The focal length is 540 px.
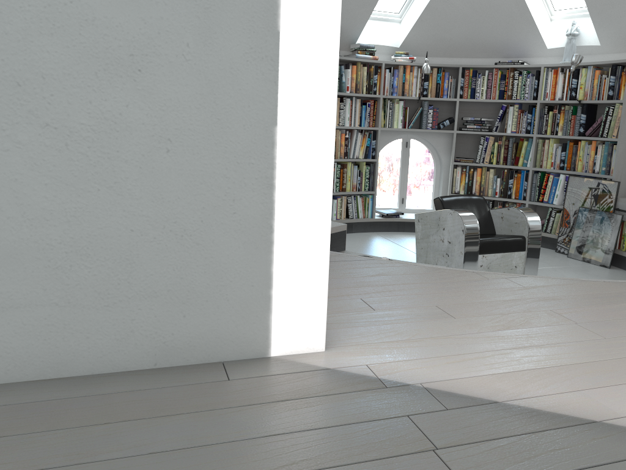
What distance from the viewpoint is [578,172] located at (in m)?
5.87

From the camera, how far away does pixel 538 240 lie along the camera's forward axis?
4.64 m

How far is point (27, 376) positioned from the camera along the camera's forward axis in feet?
4.32

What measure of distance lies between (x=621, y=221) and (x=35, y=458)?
5635 mm

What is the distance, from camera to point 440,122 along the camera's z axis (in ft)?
22.1

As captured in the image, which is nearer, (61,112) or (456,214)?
(61,112)

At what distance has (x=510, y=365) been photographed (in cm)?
152

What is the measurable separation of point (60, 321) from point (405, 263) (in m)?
1.64

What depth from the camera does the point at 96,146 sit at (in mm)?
1269

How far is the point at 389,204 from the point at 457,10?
2775 centimetres

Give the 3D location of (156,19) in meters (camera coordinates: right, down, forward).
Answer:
(-0.36, -0.46, 1.26)

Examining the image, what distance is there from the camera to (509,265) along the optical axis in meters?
4.58

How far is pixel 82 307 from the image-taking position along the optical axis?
133 cm

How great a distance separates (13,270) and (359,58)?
18.0ft

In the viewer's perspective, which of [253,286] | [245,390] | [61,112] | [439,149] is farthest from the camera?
[439,149]

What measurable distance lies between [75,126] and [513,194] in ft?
19.6

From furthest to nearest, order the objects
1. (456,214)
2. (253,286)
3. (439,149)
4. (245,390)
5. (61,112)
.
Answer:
(439,149) > (456,214) > (253,286) > (245,390) > (61,112)

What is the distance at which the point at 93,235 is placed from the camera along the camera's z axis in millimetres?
1302

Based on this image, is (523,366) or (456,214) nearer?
(523,366)

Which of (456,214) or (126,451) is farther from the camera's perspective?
(456,214)

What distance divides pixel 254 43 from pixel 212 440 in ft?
3.01

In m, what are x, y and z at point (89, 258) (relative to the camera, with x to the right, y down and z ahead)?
(-0.54, 0.10, 1.31)

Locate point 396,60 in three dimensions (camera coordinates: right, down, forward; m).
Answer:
(0.99, -1.88, 6.44)
